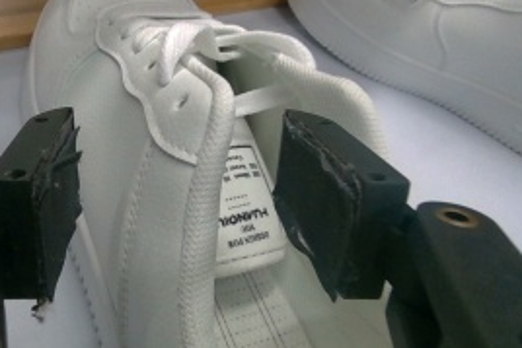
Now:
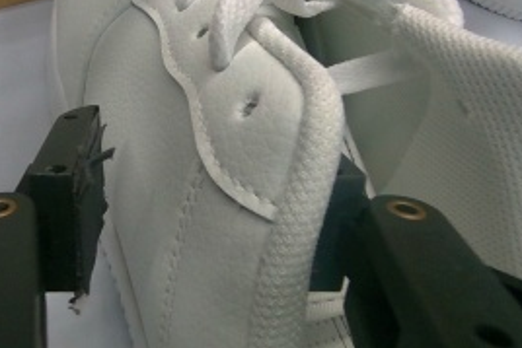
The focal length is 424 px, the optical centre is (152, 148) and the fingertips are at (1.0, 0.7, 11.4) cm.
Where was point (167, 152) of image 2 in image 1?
[128, 147]
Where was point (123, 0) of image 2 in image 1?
[92, 47]
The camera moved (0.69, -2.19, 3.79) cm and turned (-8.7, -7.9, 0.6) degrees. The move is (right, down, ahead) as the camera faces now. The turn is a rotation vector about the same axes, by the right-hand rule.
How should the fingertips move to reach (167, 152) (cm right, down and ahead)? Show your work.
Same point in image 1: (128, 147)
Lens distortion: small
With the camera's turn undone = (128, 147) rotated by (8.7, 7.9, -0.6) degrees = (186, 82)
Parallax in y = 82 - 152 = -70 px
Pixels from centre = 82 - 148 = -66 px
Depth = (focal length * move down - pixels from centre * move ahead) / parallax = (424 * (-2.19) - (-66) * 3.79) / (-70) = (-928.56 - (-250.14)) / (-70) = -678.42 / (-70) = 9.7 cm
Right of the camera = (x - centre x) * depth / focal length = (167 - 152) * 9.7 / 424 = 0.3 cm
Down from the camera = (y - centre y) * depth / focal length = (152 - 148) * 9.7 / 424 = 0.1 cm
From the fingertips = (right, down, depth) - fingertips = (0.3, 0.1, 9.7) - (1.0, 0.7, 11.4) = (-0.7, -0.6, -1.7) cm
Would the fingertips close on that exact spot? maybe
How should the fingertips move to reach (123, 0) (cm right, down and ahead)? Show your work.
Same point in image 1: (92, 47)
Lens distortion: small
With the camera's turn undone = (92, 47) rotated by (8.7, 7.9, -0.6) degrees = (148, -22)
Parallax in x = 148 - 123 = 25 px
Pixels from centre = 148 - 152 = -4 px
Depth = (focal length * move right - pixels from centre * move ahead) / parallax = (424 * 0.69 - (-4) * 3.79) / 25 = (292.56 - (-15.16)) / 25 = 307.72 / 25 = 12.3 cm
Right of the camera = (x - centre x) * depth / focal length = (123 - 152) * 12.3 / 424 = -0.8 cm
Down from the camera = (y - centre y) * depth / focal length = (0 - 148) * 12.3 / 424 = -4.3 cm
From the fingertips = (right, down, depth) - fingertips = (-0.8, -4.3, 12.3) - (1.0, 0.7, 11.4) = (-1.8, -5.0, 0.9) cm
Would the fingertips close on that exact spot? no
